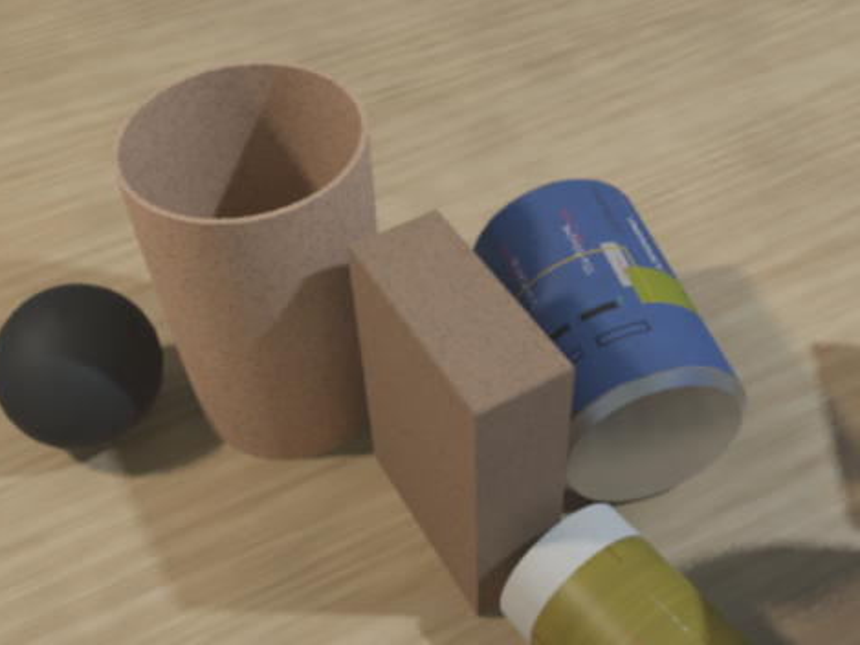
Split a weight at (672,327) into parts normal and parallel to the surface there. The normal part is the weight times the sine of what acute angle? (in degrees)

70

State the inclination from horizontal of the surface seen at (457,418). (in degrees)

90

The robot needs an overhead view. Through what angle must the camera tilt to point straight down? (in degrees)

42

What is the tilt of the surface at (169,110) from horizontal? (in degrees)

90

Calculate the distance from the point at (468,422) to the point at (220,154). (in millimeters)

170

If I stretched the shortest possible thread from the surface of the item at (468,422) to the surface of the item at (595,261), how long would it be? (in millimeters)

11

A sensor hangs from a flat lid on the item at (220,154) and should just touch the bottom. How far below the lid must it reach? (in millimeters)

127

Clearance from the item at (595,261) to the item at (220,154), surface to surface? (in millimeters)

41

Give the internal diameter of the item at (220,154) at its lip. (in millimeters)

83

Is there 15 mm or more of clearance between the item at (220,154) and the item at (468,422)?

No

